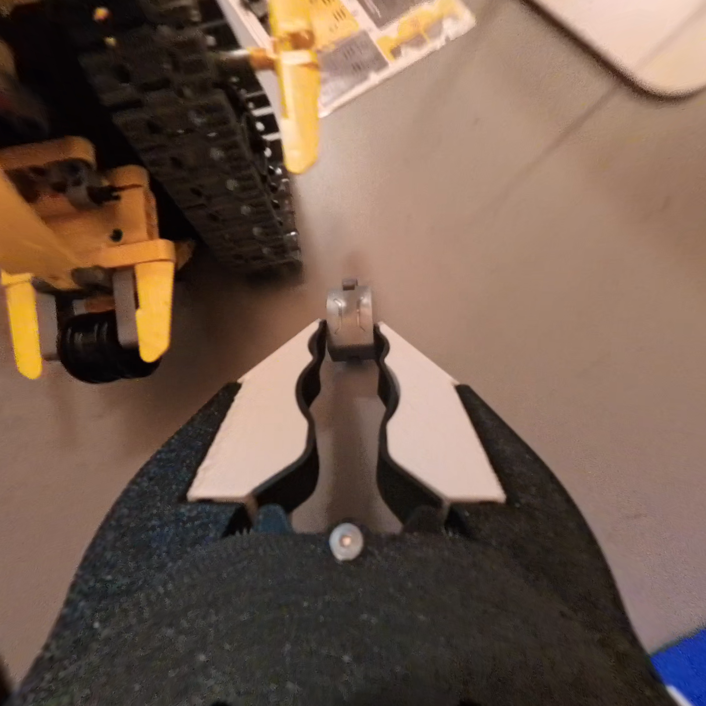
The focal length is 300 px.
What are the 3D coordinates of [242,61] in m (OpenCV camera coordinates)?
(-0.038, -0.102, 0.103)

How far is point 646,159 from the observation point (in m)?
0.18

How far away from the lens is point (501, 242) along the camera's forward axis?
17.8 centimetres

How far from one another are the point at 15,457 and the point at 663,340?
0.40 metres

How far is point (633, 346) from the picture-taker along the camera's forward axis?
166 millimetres

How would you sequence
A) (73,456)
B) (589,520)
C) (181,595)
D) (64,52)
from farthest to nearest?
1. (73,456)
2. (589,520)
3. (64,52)
4. (181,595)

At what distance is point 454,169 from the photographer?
186 millimetres

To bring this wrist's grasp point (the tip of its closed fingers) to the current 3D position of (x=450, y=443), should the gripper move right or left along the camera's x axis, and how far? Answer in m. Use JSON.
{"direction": "right", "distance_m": 0.025}

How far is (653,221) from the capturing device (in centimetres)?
17.2

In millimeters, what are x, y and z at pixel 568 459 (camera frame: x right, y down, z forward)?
(118, 58, 162)

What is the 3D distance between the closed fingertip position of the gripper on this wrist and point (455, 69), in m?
0.19

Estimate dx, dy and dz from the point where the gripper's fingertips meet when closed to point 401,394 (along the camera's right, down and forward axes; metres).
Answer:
(0.015, 0.027, -0.062)

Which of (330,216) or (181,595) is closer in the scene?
(181,595)

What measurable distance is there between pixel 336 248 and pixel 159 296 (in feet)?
0.35

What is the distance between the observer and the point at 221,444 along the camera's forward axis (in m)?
0.07

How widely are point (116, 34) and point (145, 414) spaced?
0.573 ft

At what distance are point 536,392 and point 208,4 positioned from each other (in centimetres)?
22.4

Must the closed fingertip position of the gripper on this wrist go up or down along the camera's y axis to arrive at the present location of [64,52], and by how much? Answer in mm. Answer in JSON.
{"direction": "up", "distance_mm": 77}

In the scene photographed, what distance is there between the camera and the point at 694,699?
125 mm

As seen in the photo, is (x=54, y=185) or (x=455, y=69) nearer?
(x=54, y=185)

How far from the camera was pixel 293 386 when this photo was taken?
93 mm

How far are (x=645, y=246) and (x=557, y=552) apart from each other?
20.1 cm

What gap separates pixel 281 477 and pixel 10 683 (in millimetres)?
271

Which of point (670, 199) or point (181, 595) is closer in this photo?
point (181, 595)

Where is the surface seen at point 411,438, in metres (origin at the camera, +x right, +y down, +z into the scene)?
(0.015, 0.022, 0.076)

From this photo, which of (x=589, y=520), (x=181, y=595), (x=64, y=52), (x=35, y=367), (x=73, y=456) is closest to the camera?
(x=181, y=595)

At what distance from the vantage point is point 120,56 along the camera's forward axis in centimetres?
8.7
